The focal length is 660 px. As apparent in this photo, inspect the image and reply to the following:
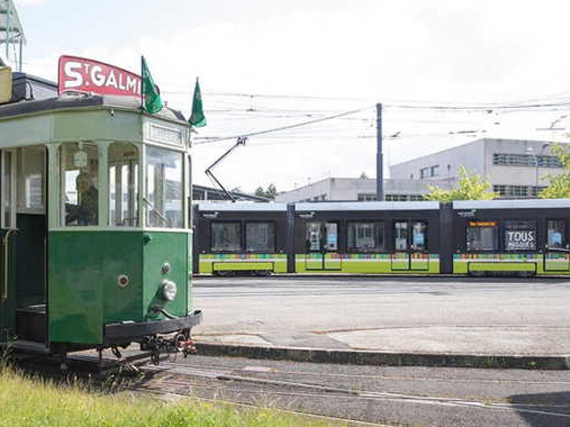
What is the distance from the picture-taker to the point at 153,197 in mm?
7747

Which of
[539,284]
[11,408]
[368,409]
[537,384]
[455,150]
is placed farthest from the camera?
[455,150]

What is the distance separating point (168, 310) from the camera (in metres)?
7.79

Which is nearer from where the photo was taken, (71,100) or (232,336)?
(71,100)

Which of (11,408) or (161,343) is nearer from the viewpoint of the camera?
(11,408)

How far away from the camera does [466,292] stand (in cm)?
1886

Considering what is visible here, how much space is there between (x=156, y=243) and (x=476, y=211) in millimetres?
18939

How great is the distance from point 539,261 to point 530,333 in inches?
570

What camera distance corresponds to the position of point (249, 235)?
25226 mm

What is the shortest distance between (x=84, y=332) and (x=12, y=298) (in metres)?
1.34

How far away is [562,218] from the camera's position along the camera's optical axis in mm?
24273

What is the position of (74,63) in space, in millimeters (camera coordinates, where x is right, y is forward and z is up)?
(-2576, 7877, 1843)

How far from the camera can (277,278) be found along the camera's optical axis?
81.1ft

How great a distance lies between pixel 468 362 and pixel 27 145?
249 inches

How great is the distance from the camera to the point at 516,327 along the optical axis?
38.2 ft

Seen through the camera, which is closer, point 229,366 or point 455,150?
point 229,366

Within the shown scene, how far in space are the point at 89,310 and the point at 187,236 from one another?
1.57 m

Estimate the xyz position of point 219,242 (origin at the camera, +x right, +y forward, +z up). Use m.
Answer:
(-2.51, 25.13, -1.10)

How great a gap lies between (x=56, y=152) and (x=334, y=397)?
13.8 feet

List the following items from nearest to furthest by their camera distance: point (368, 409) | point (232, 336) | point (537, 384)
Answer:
point (368, 409) < point (537, 384) < point (232, 336)

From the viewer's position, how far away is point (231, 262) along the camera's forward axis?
25.3 m

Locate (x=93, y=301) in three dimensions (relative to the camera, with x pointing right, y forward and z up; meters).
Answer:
(-2.17, 7.29, -1.00)

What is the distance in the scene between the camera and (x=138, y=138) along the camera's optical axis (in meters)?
7.58
